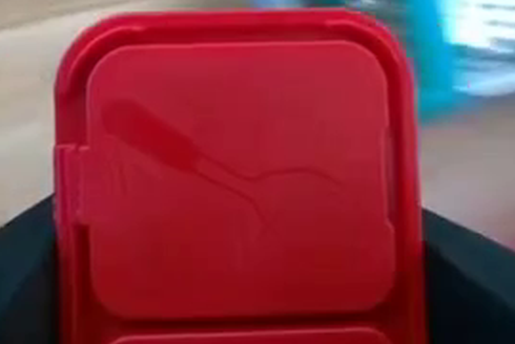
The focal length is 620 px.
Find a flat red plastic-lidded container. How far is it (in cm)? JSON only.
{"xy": [235, 211], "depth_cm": 7.4}
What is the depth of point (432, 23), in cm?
24.1
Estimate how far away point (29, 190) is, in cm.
27.4
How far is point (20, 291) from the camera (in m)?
0.069
